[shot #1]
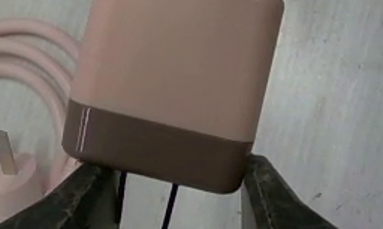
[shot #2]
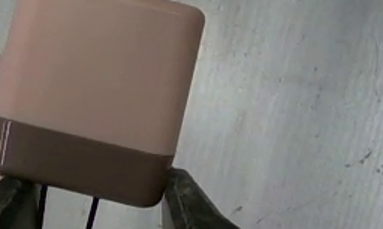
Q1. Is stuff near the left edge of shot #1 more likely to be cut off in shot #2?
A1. yes

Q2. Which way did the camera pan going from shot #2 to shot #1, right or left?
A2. left

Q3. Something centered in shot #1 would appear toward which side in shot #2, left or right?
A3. left

